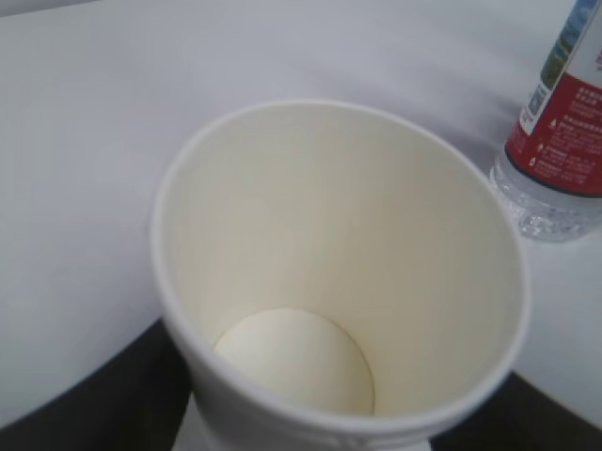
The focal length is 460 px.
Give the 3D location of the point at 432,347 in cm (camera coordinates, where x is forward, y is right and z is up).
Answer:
(10.8, 3.0, -3.2)

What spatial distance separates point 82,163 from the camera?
0.238 meters

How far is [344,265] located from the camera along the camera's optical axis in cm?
14.2

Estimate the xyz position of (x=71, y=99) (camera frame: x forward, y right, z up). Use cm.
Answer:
(28.1, -13.8, 6.7)

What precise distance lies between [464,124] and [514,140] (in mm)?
85

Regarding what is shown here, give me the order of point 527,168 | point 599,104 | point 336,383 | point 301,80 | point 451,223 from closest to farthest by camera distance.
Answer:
1. point 451,223
2. point 336,383
3. point 599,104
4. point 527,168
5. point 301,80

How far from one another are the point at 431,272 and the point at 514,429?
0.156 feet

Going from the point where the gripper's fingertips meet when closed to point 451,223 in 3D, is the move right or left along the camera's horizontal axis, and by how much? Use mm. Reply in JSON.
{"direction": "right", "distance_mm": 33}

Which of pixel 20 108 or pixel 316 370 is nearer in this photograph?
pixel 316 370

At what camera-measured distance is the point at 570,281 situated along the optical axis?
22.4 centimetres

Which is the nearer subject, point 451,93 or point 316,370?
point 316,370

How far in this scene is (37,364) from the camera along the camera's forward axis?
15.9 centimetres

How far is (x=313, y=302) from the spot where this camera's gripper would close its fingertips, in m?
0.038

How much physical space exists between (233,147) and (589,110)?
16.8cm

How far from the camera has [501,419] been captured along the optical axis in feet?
0.250

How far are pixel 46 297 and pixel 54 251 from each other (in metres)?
0.024

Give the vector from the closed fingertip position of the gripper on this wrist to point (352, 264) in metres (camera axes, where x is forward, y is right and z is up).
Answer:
(0.020, 0.013, 0.015)

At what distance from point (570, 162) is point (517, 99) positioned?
16.3cm

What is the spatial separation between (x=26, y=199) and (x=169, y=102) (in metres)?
0.108

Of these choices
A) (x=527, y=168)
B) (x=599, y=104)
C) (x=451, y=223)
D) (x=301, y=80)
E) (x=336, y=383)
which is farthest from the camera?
(x=301, y=80)

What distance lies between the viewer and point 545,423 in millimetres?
73

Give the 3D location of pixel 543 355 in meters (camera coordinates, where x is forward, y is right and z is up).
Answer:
(0.190, 0.098, -0.059)

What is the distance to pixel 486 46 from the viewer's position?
1.406 feet

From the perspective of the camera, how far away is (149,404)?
0.293 feet

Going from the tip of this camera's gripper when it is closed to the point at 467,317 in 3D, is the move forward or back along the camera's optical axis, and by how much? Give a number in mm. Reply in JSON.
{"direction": "back", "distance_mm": 21}

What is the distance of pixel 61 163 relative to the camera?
0.775 feet
